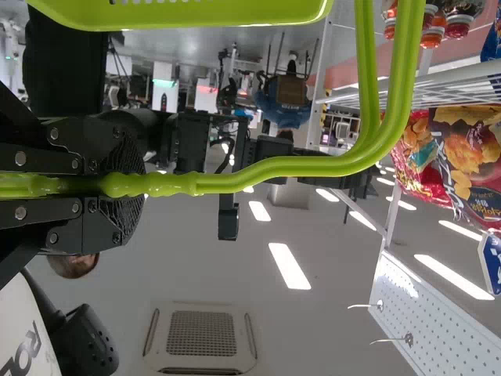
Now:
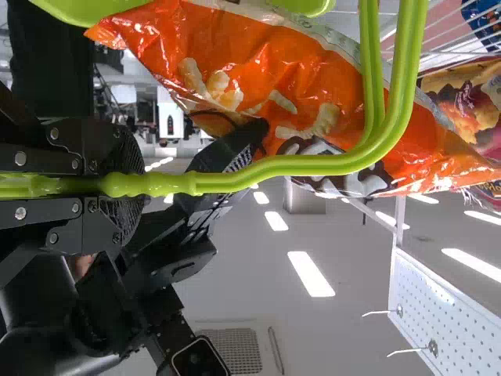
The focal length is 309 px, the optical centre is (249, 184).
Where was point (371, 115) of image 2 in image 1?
moved
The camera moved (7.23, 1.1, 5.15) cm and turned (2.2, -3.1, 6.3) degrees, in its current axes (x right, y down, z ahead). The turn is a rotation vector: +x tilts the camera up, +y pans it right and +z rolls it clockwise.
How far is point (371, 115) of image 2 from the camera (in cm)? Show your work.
Match in image 1: it moved, so can't triangulate
Estimated depth ≈ 13.6 cm
